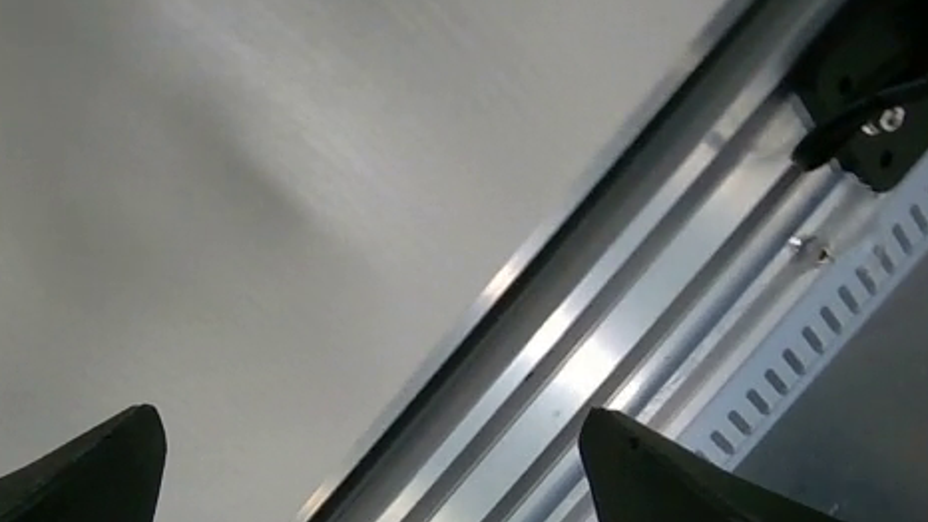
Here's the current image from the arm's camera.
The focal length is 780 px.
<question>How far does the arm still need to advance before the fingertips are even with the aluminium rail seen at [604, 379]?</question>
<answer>9.1 centimetres.</answer>
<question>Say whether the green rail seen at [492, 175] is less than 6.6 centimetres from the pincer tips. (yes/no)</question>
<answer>No green rail visible.</answer>
